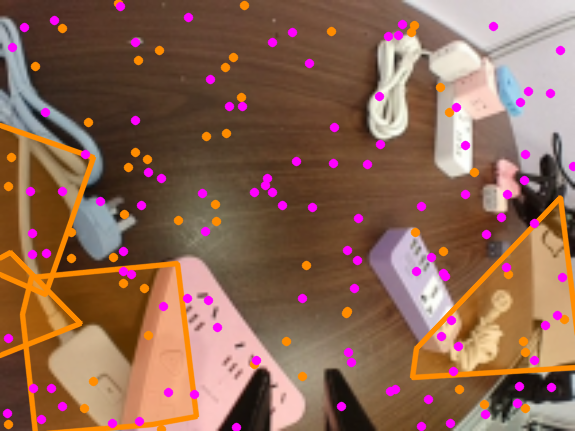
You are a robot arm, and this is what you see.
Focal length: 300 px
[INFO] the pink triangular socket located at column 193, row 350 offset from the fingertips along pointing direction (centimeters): 5
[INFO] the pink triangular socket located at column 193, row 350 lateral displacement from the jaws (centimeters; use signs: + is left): 6
